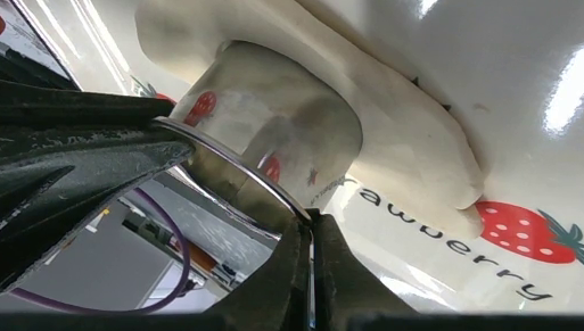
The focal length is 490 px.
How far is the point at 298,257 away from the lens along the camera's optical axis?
102 mm

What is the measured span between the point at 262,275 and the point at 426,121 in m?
0.054

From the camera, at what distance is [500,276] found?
18.2 centimetres

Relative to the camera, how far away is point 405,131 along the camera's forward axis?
0.417 ft

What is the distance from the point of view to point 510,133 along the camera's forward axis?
10.8cm

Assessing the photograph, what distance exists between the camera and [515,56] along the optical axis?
0.290ft

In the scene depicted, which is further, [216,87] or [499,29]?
[216,87]

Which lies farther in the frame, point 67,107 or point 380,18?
point 67,107

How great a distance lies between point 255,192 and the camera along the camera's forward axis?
16.6cm

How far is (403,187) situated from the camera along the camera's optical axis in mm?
153

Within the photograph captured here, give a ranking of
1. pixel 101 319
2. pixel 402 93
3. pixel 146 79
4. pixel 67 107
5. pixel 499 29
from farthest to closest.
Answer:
pixel 146 79
pixel 67 107
pixel 402 93
pixel 499 29
pixel 101 319

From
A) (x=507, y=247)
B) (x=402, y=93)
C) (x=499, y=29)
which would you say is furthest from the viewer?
(x=507, y=247)

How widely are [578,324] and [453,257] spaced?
0.169 metres

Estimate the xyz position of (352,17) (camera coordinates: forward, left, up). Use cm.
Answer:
(10.6, -1.3, 3.2)

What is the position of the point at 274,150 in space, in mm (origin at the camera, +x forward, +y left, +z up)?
(128, 4, 4)

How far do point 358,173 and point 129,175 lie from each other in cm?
7.4

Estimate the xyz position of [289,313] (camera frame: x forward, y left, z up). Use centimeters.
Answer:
(7.4, 0.0, -2.2)

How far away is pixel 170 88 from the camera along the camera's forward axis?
0.219m

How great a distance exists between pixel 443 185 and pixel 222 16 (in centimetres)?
7.6

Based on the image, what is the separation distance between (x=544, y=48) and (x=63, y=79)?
1.148ft

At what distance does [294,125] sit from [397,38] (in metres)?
0.039

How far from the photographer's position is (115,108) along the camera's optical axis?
0.142 m

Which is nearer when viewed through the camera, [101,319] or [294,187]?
[101,319]
